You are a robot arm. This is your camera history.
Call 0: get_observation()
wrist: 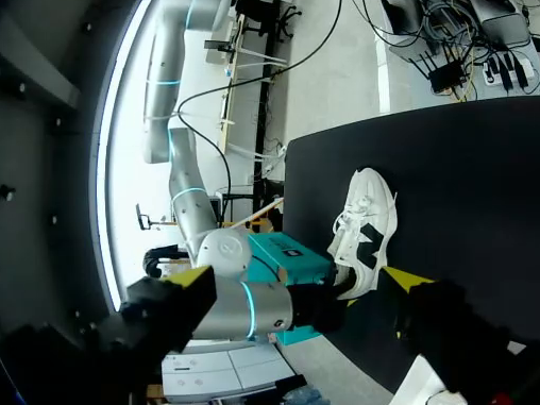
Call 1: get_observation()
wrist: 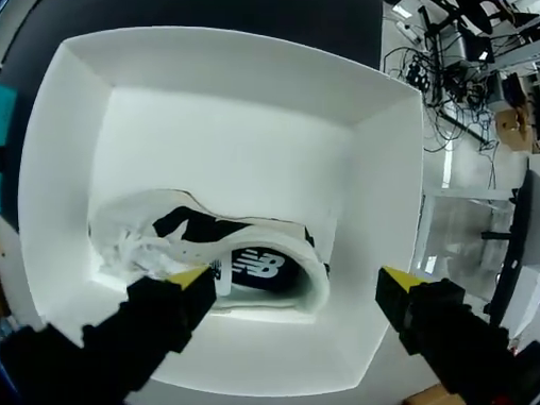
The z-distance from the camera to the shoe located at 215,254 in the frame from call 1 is 0.6ft.
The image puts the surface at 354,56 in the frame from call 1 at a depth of 0.9ft.
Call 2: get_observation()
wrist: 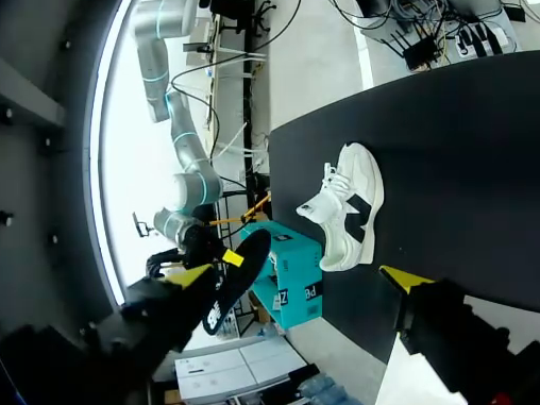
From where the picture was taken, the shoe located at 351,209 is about 1.4ft away.
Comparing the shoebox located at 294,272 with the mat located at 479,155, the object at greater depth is the shoebox.
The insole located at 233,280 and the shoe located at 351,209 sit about 0.9ft from each other.
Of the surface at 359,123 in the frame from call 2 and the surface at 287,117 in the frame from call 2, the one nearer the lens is the surface at 359,123 in the frame from call 2.
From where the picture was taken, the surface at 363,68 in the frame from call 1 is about 0.5ft away.
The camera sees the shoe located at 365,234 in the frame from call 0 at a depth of 1.3ft.
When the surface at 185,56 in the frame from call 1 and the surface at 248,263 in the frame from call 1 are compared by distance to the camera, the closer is the surface at 185,56 in the frame from call 1.
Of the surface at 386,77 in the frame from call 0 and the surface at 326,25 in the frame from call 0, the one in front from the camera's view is the surface at 386,77 in the frame from call 0.
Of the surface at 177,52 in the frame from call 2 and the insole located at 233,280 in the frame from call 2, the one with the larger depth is the surface at 177,52 in the frame from call 2.
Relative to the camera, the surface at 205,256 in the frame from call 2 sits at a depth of 1.6ft.
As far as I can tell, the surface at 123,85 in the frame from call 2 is 8.4ft from the camera.
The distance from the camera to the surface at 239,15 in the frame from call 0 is 8.8ft.
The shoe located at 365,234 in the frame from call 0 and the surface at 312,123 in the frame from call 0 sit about 6.5ft from each other.
